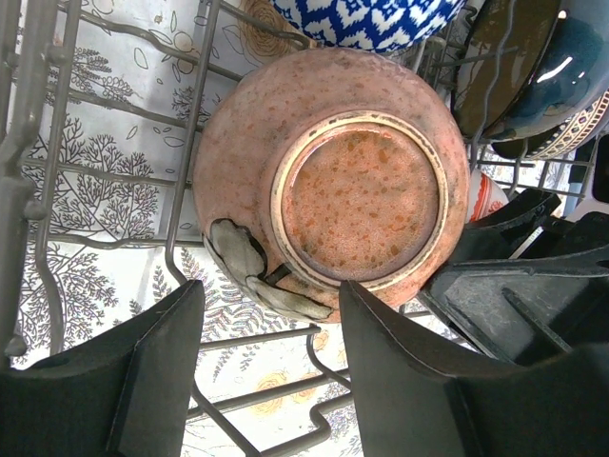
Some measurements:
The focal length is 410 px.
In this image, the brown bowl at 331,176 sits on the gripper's right.
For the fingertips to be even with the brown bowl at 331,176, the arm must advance 3.3cm.
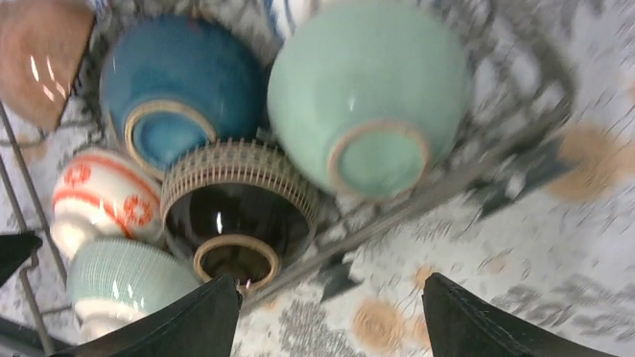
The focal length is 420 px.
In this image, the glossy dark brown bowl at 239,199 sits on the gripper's left.
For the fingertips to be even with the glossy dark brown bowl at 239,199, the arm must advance 8.0cm.
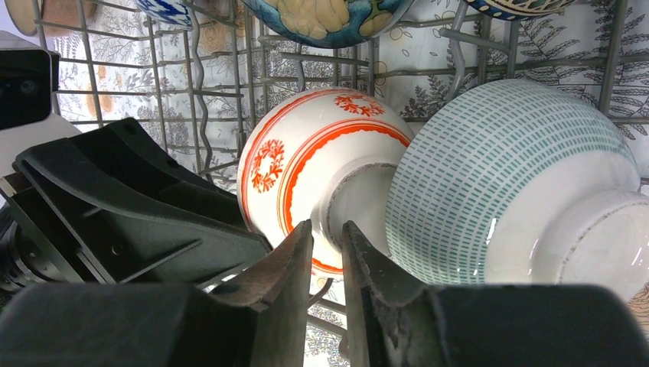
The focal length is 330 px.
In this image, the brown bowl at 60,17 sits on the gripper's left.
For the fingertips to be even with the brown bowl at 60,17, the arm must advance 31.0cm.
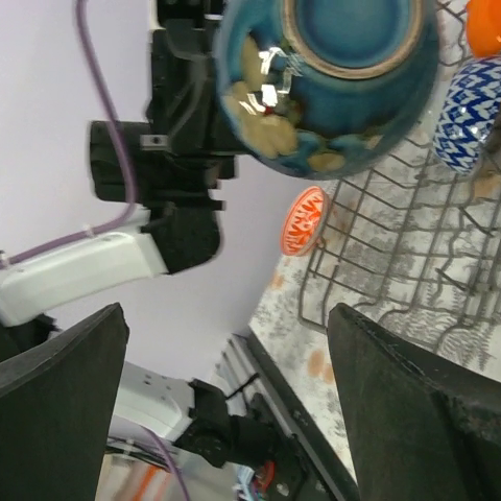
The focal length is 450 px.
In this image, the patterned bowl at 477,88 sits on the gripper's right.
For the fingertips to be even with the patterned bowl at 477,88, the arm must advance 28.1cm.
